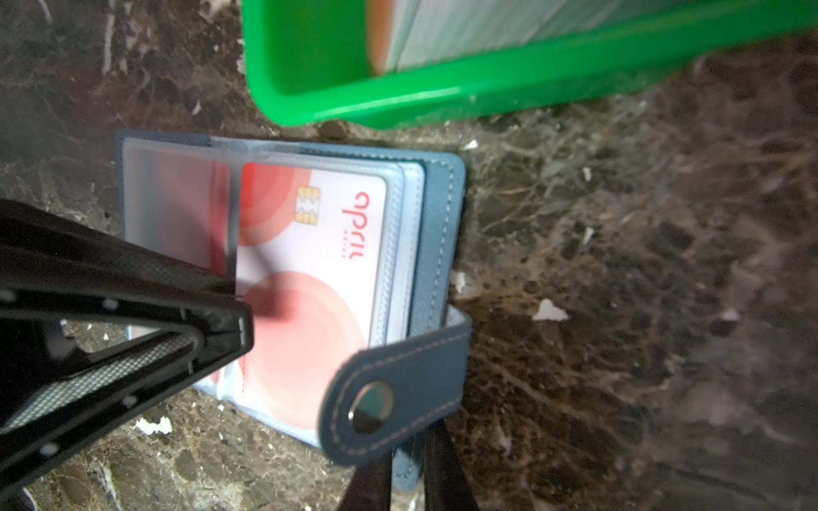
Straight-line distance, gripper fingertips to the green tray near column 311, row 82 in cm?

10

How far do the arm's fingertips sit from the credit card near column 311, row 213 in cm?

7

